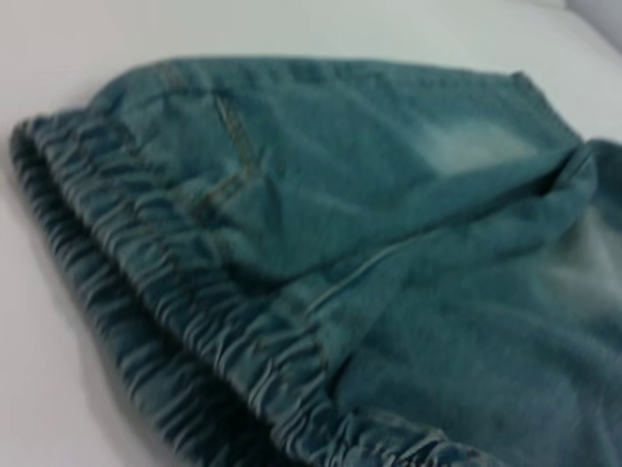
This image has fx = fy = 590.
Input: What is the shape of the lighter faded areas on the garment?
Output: The faded areas are irregular patches with soft, blurred edges.
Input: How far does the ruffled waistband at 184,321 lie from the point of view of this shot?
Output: approx. 22.5 centimetres
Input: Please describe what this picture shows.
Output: The picture shows a blue denim garment with a gathered elastic waistband and faded patches, lying on a plain white surface.
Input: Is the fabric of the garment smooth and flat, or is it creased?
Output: The fabric is creased, with visible folds running across it.
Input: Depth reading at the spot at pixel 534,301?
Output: approx. 34.7 centimetres
